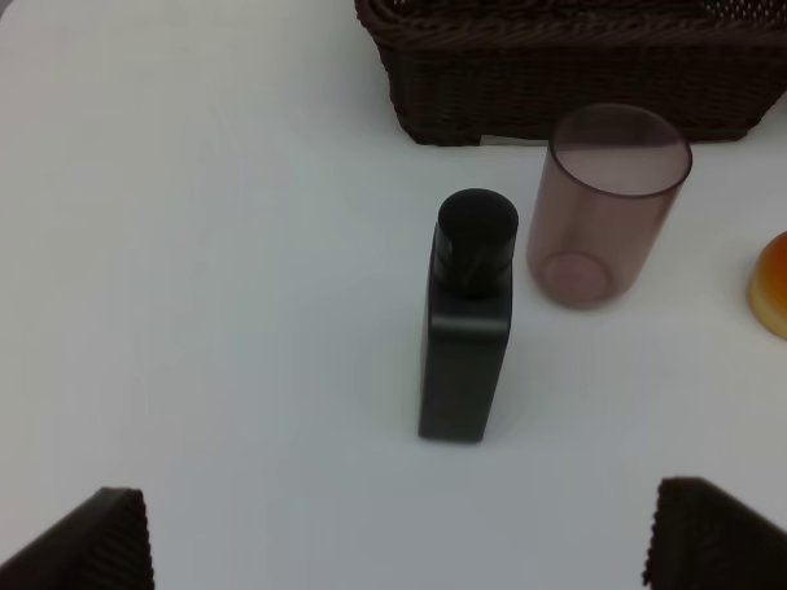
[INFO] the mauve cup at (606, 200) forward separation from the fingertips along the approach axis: 0.25 m
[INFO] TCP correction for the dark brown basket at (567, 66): right 0.10 m, then up 0.03 m
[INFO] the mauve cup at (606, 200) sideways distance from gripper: right 0.10 m
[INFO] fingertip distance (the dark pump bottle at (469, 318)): 0.19 m
